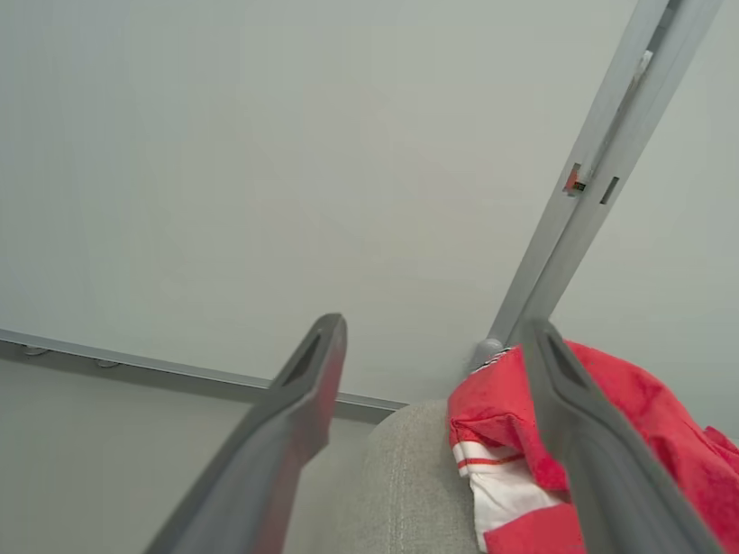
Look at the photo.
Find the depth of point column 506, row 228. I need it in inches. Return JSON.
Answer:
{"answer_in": 21.5}
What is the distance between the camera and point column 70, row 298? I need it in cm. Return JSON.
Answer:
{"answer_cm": 62.8}
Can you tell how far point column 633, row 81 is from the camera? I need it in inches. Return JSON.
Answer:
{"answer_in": 18.0}
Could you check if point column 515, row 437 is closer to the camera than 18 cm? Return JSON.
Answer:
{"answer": false}
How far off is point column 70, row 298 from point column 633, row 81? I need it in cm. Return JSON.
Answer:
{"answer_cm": 74.8}
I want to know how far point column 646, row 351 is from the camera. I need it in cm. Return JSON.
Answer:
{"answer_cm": 62.4}
